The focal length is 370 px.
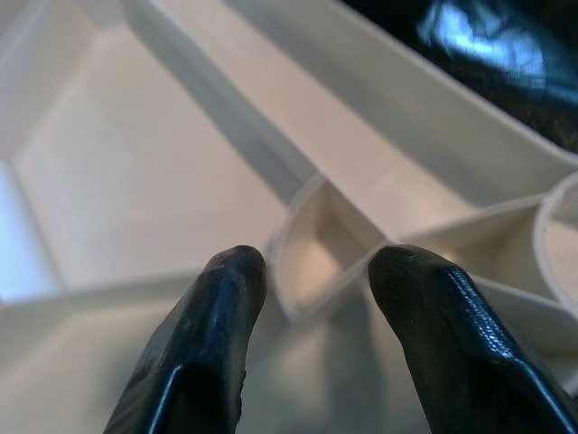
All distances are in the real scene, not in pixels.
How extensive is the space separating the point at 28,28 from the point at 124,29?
2.18 inches

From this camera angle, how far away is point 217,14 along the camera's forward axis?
0.606ft

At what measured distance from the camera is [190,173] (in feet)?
0.488

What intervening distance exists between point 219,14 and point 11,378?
178 millimetres

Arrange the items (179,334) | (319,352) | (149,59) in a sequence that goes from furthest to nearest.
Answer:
(149,59), (319,352), (179,334)

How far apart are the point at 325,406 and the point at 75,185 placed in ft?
0.434

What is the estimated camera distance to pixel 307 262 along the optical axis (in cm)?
12.8

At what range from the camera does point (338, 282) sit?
0.121 m

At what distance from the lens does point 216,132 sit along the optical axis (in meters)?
0.157

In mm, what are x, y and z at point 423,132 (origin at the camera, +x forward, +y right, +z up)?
(136, 49, 32)

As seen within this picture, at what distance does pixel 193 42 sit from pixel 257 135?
70 millimetres

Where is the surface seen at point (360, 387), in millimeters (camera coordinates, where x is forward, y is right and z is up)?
(103, 19, -49)

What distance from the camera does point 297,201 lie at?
0.128m

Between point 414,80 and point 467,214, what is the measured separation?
0.182 feet

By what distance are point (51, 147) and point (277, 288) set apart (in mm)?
130

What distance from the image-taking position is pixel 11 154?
16.5 cm

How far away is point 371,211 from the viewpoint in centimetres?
12.4

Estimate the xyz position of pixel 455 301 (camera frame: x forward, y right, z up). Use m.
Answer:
(0.067, 0.030, -0.016)

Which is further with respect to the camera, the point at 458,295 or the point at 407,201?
the point at 407,201

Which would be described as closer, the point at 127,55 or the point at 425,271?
the point at 425,271

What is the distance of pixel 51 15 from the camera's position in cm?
20.2

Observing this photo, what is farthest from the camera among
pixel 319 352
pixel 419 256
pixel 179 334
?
pixel 319 352

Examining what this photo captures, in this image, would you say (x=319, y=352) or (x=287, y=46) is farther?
(x=287, y=46)
